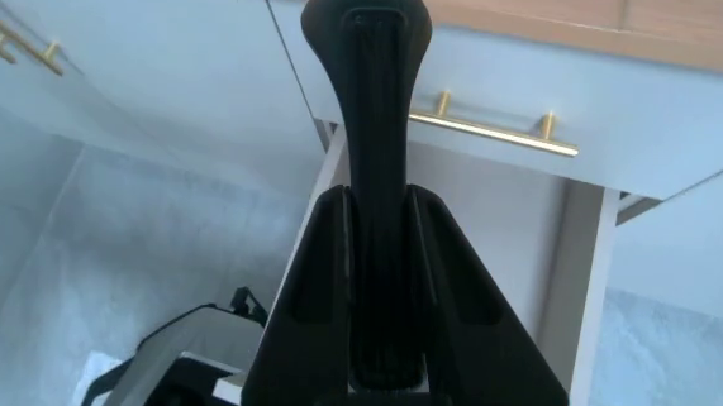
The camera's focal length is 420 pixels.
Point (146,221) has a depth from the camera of 107.1 centimeters.
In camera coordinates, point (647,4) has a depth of 24.7 centimeters.
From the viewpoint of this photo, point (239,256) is 101.2 centimeters away.
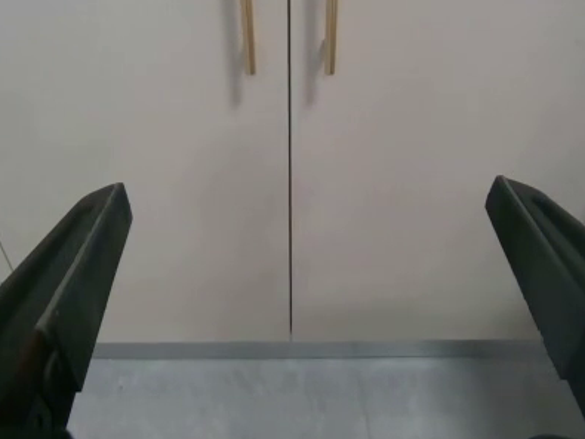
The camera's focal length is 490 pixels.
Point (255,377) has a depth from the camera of 82.1 centimeters.
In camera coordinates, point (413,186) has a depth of 57.3 centimeters.
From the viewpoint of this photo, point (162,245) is 62.2 centimeters away.
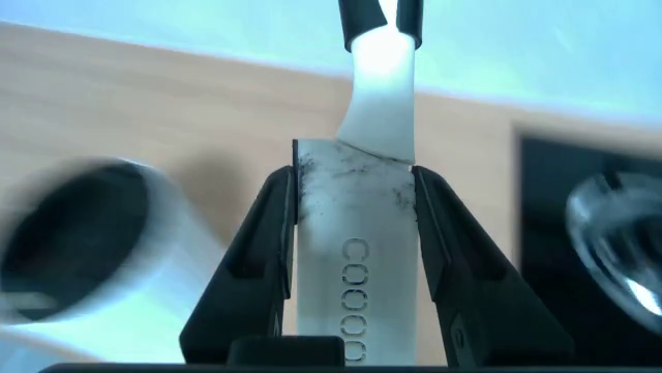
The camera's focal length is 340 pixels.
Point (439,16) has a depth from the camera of 47.6 centimeters.
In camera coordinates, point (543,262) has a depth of 42.5 centimeters.
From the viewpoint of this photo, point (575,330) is 38.1 centimeters away.
